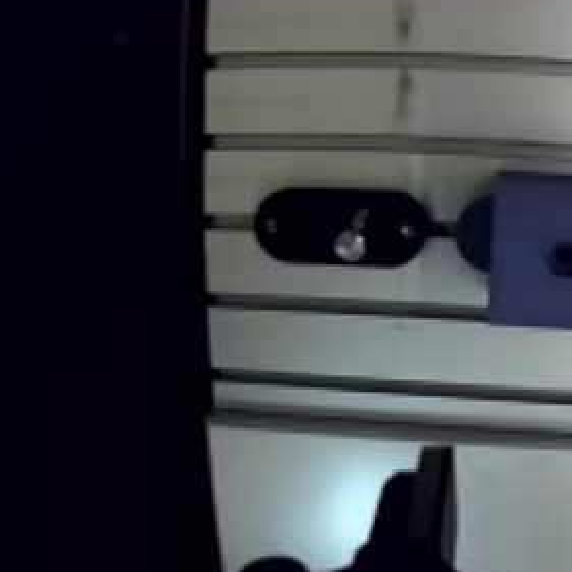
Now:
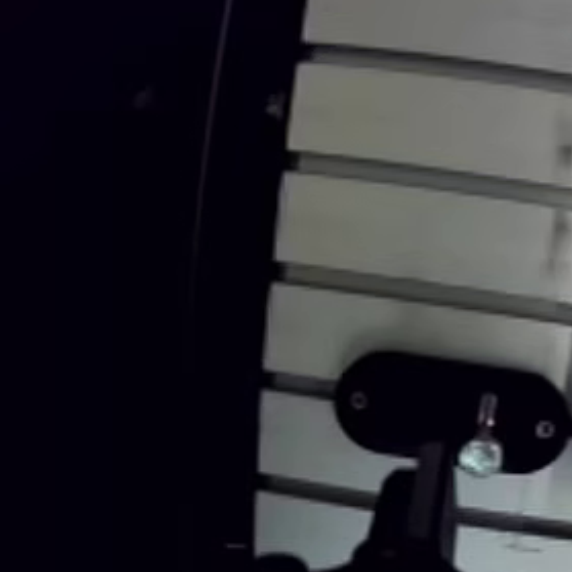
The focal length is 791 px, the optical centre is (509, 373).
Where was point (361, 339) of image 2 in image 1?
[270, 181]
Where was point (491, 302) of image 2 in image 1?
[363, 143]
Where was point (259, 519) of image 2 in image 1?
[211, 329]
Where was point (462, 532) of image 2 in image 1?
[359, 321]
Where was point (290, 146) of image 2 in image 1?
[208, 51]
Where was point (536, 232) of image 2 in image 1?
[387, 87]
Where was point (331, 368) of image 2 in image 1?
[250, 205]
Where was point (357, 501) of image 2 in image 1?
[283, 305]
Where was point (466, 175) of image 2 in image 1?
[335, 53]
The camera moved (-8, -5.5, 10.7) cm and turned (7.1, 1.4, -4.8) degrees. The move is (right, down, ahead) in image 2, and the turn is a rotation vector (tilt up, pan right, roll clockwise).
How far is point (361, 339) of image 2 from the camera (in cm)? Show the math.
In image 1: (270, 181)
Lens distortion: too large to triangulate
Depth by eye ≈ 34.6 cm
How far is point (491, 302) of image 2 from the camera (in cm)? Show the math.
In image 1: (363, 143)
Lens distortion: too large to triangulate
Depth by eye ≈ 34.9 cm
